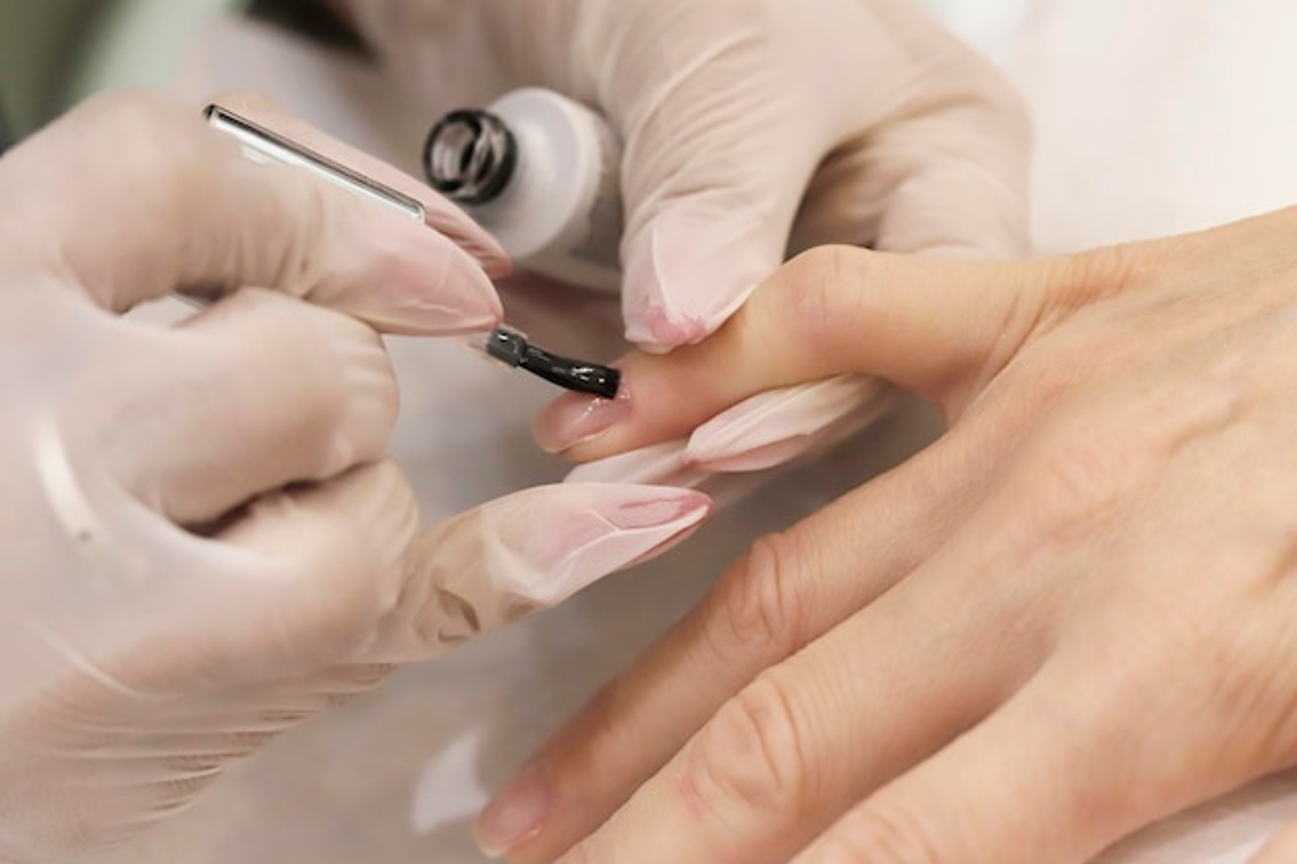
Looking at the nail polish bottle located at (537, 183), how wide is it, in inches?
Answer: It's about 0.9 inches across.
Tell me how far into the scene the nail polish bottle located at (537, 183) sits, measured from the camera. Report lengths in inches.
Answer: It's 10.3 inches away.
